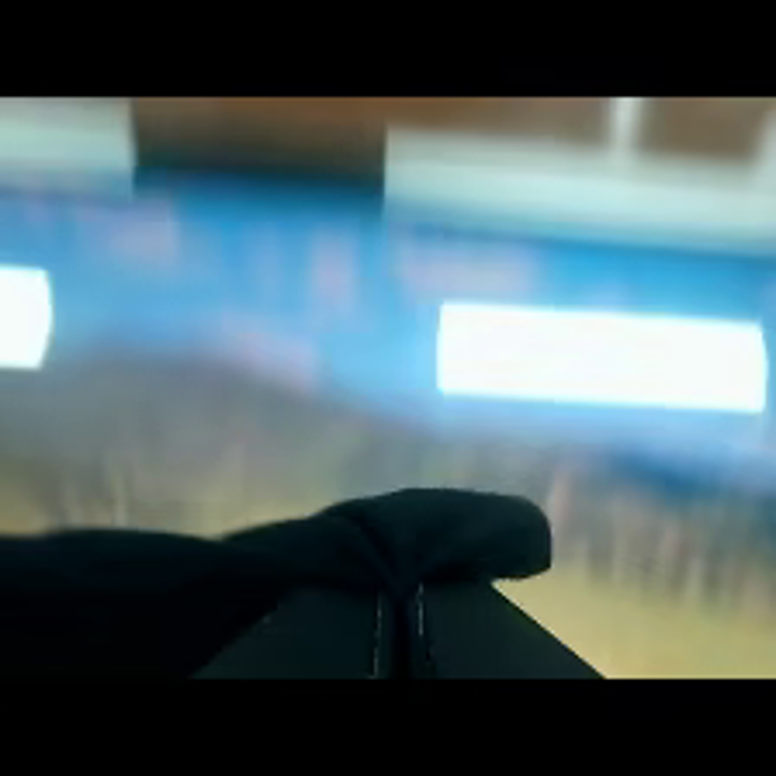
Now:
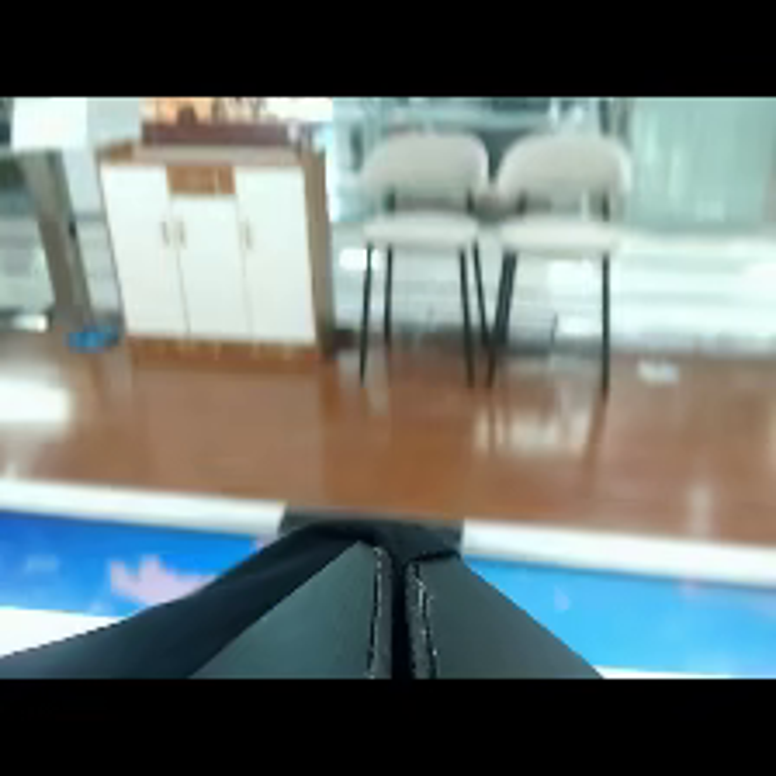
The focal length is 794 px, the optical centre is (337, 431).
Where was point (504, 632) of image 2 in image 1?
on the gripper
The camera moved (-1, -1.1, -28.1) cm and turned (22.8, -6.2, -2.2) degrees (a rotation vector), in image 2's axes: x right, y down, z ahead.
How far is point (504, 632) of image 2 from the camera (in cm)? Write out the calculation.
In image 1: it moves with the camera, so can't triangulate
Depth ≈ 11.6 cm
